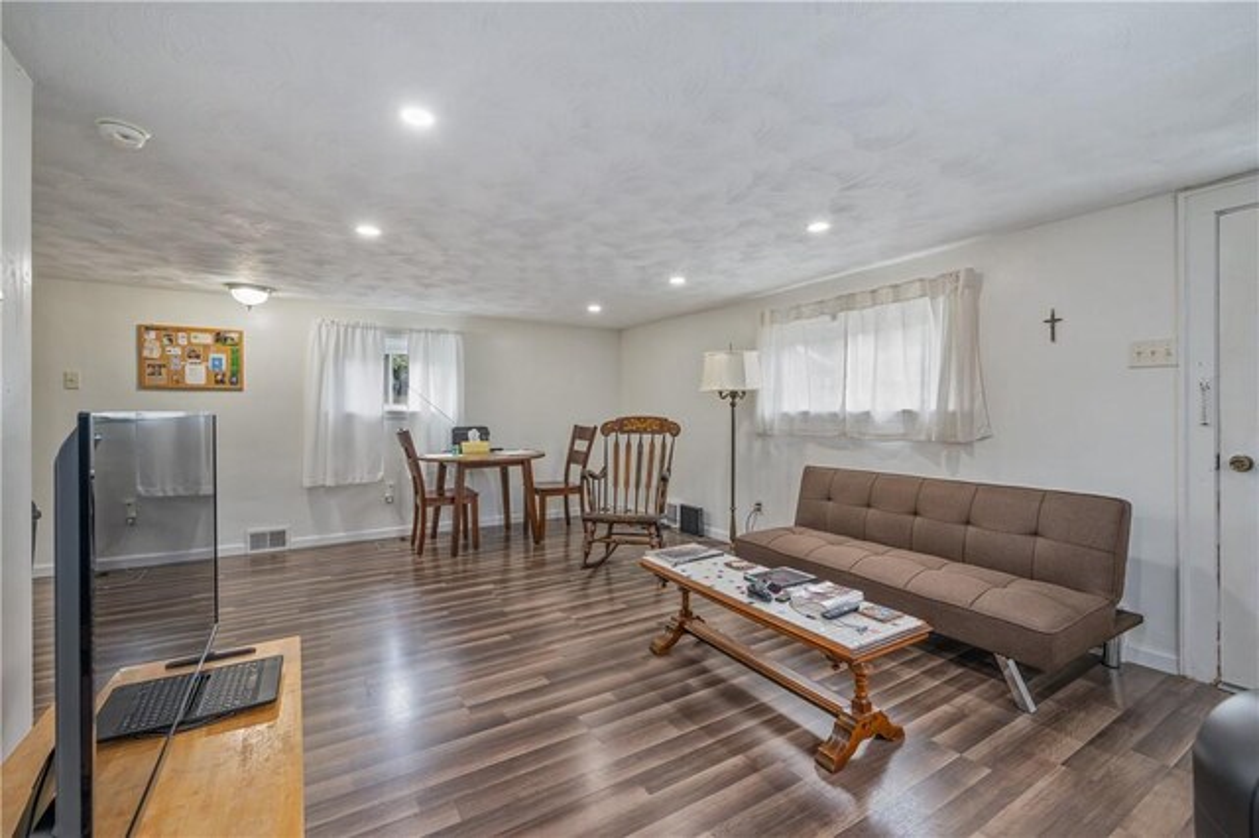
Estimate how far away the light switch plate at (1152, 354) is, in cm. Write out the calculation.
Edge pixels: (1128, 354), (1176, 353)
True size ≈ 22.5 cm
Size in pixels = √((1176 − 1128)² + (354 − 353)²) = 48 px
Focal length ≈ 540 px
Distance from the camera = focal length × true size ÷ size in pixels = 540 × 22.5 ÷ 48 = 253.1 cm
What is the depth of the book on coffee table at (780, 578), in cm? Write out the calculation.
Edge pixels: (745, 577), (816, 578)
True size ≈ 31.9 cm
Size in pixels = √((816 − 745)² + (578 − 577)²) = 71 px
Distance from the camera = focal length × true size ÷ size in pixels = 540 × 31.9 ÷ 71 = 242.6 cm
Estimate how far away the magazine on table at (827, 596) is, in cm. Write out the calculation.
Edge pixels: (789, 603), (863, 593)
True size ≈ 30.0 cm
Size in pixels = √((863 − 789)² + (603 − 593)²) = 75 px
Distance from the camera = focal length × true size ÷ size in pixels = 540 × 30.0 ÷ 75 = 216.0 cm
